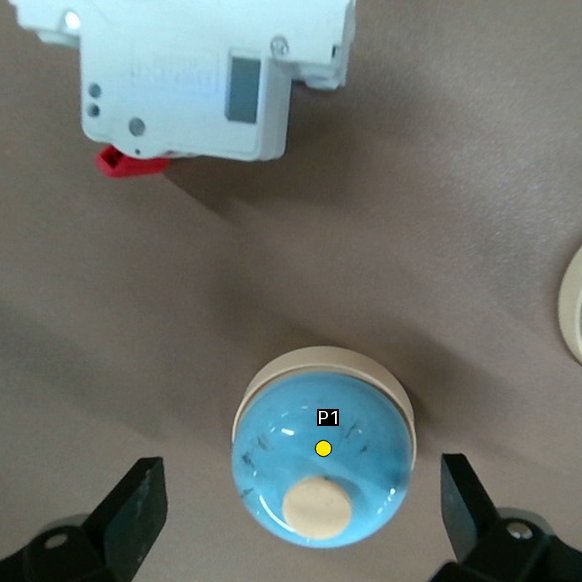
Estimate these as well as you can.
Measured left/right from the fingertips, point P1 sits 8 mm to the right.
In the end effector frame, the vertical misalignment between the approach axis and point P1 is 19 mm up.
